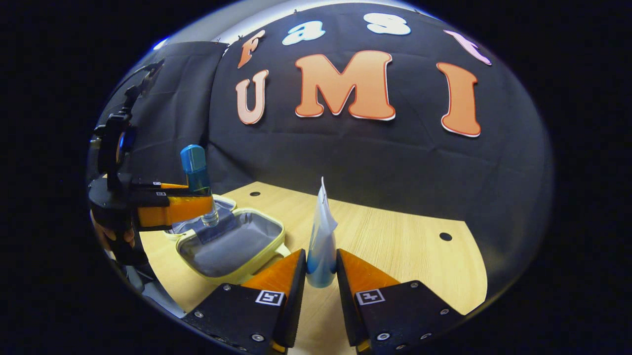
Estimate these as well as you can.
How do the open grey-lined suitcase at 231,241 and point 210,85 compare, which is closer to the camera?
The open grey-lined suitcase at 231,241.

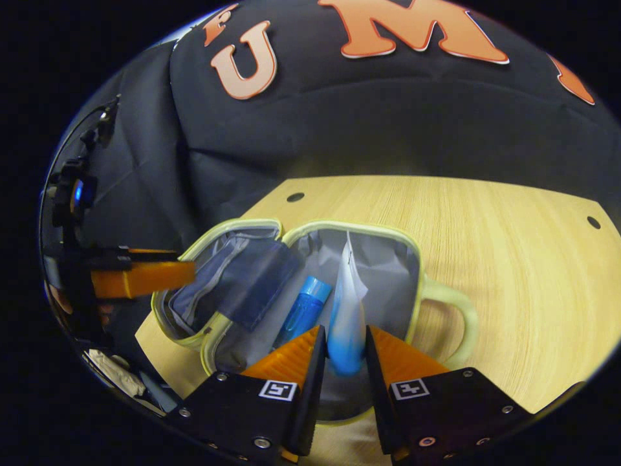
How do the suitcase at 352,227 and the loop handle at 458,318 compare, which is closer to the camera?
The loop handle.

